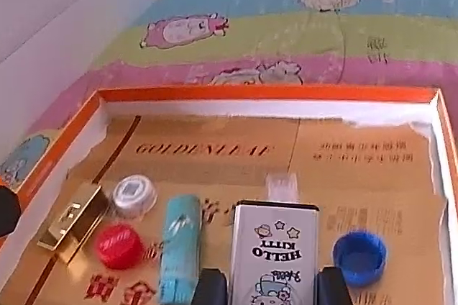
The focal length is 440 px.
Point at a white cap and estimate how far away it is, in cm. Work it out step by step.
Pixel: (134, 196)
Edges: (112, 206), (153, 186)
Size in pixels = sqrt((153 - 112)^2 + (206 - 186)^2) = 46 px
True size: about 3.2 cm
Depth = focal length * true size / size in pixels = 440 * 3.2 / 46 = 30.6 cm
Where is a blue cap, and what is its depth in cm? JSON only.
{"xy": [359, 255], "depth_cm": 24.7}
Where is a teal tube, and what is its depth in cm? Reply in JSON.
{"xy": [178, 247], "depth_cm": 25.4}
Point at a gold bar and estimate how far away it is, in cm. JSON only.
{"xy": [72, 221], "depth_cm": 27.3}
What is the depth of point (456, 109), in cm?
35.8
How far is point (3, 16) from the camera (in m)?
0.365
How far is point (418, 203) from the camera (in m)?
0.274
